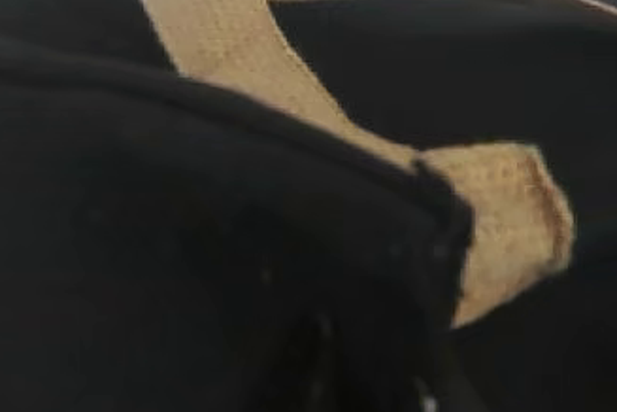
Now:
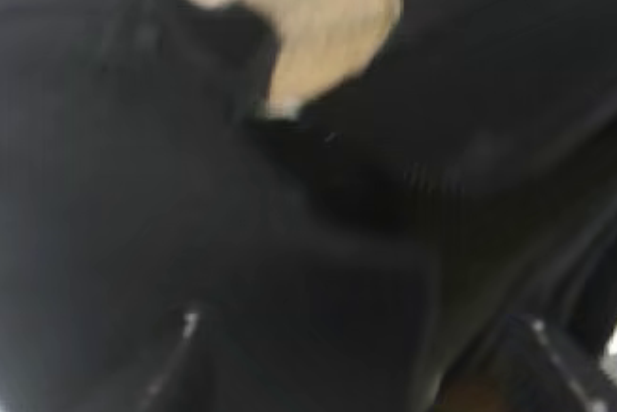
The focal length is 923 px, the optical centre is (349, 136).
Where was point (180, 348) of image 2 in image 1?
on the gripper
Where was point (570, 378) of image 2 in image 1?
on the gripper
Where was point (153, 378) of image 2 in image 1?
on the gripper
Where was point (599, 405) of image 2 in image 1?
on the gripper
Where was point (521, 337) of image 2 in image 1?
on the gripper
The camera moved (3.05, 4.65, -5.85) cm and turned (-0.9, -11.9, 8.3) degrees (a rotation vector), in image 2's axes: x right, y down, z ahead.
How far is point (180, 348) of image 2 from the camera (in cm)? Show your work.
Same point in image 1: it moves with the camera, so can't triangulate
Depth ≈ 10.4 cm
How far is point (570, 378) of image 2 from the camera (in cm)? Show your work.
Same point in image 1: it moves with the camera, so can't triangulate
Depth ≈ 9.8 cm
